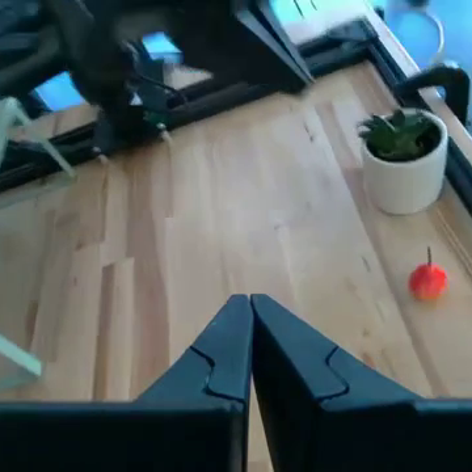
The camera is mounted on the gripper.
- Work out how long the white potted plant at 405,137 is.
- 3.9 inches
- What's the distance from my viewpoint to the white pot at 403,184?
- 15.6 inches
